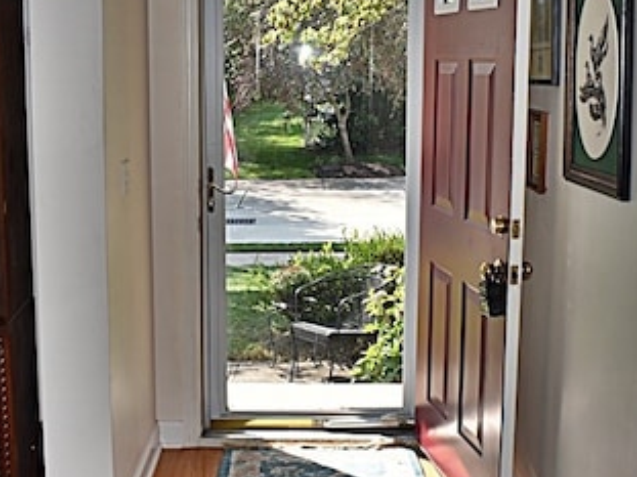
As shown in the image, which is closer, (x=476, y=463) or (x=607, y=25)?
(x=607, y=25)

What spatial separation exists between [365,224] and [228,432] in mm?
1057

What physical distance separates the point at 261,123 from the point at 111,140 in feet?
3.60

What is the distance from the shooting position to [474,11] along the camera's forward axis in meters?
3.39

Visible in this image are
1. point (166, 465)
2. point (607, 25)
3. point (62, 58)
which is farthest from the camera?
point (166, 465)

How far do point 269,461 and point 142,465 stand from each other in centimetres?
53

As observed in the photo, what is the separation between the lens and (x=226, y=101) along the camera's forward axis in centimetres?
420

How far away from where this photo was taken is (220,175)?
4248 mm

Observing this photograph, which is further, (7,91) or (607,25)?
(7,91)

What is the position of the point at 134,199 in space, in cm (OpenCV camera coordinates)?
(-67, -14, 368)

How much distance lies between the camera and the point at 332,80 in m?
4.25

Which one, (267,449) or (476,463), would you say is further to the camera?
(267,449)

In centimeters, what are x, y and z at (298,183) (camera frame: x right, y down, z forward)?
(-9, -23, 431)

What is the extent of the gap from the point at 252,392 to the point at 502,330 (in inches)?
61.5

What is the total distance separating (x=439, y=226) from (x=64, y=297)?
1.41 meters

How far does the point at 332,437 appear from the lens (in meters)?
4.31

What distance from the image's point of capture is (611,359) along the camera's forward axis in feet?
8.51

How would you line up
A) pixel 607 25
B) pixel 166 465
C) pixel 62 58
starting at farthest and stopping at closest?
pixel 166 465, pixel 62 58, pixel 607 25

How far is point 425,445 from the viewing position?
13.3 feet

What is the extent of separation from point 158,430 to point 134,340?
649 mm

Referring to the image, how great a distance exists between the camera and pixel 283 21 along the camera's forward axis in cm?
419

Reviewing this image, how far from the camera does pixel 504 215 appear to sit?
3.15 m

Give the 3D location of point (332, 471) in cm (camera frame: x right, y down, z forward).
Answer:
(5, 90, 397)
